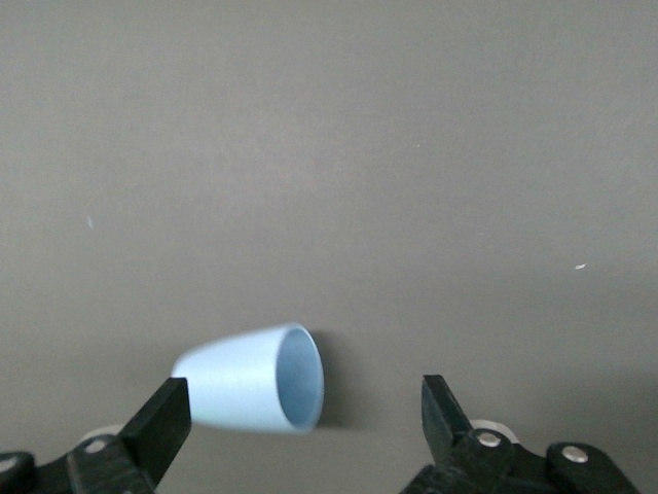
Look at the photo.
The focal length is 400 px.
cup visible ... YES
